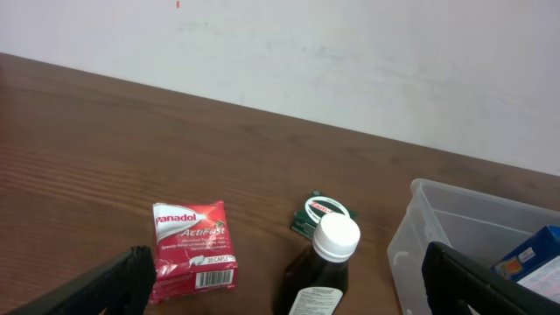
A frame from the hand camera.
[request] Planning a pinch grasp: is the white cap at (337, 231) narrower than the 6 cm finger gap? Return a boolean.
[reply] True
